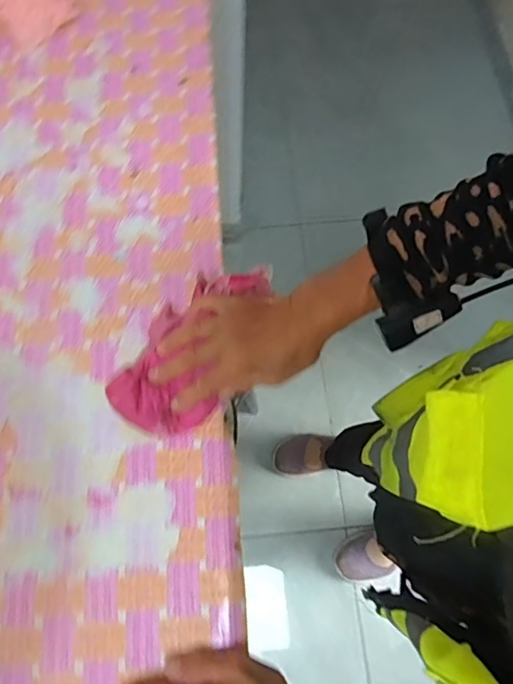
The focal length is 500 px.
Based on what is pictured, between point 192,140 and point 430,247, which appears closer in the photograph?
point 430,247

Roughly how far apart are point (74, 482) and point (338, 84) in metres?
1.554

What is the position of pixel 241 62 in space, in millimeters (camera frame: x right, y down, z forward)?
(-27, -501, 881)

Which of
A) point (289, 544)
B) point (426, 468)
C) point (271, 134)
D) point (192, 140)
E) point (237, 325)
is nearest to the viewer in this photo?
point (426, 468)

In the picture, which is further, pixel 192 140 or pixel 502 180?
pixel 192 140

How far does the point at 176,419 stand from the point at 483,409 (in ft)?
0.907

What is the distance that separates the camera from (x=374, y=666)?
1.121 m

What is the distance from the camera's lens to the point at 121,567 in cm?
44.2

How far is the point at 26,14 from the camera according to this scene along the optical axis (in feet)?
2.000

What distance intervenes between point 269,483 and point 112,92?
0.909 metres

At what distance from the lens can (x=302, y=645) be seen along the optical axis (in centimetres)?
113.8

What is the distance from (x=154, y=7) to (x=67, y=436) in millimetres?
555

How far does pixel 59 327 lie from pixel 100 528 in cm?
19.6

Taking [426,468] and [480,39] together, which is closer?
[426,468]

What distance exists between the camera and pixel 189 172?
0.558 metres

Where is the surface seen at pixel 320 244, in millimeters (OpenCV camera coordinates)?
(183, -281, 1451)

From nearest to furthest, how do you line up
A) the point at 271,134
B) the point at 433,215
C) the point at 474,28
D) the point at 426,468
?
the point at 426,468 < the point at 433,215 < the point at 271,134 < the point at 474,28

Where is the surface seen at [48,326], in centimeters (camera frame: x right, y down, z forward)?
(-21.1, -1.6, 50.1)

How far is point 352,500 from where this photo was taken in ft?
3.976

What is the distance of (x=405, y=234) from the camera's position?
391 mm

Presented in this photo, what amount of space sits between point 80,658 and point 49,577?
6.8 cm

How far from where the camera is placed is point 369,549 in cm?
114.3

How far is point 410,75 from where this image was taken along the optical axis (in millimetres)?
1625
